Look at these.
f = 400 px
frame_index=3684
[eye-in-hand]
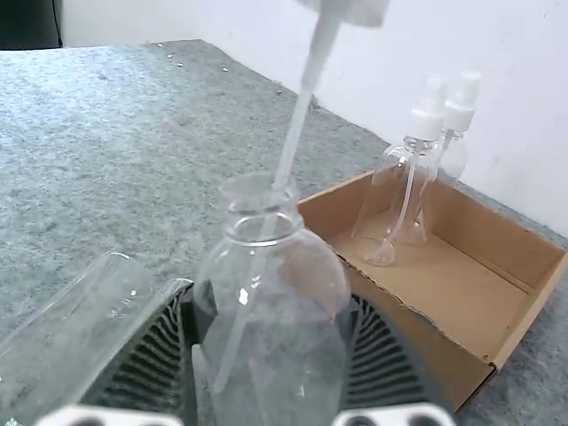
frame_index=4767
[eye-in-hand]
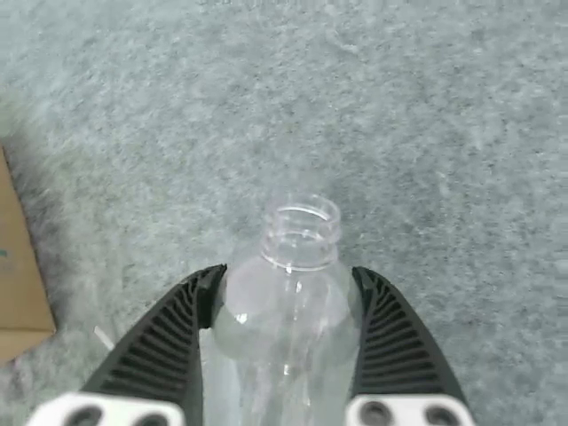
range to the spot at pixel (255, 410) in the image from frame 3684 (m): 0.104
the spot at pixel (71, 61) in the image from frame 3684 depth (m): 0.561
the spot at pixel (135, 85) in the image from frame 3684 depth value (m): 0.538
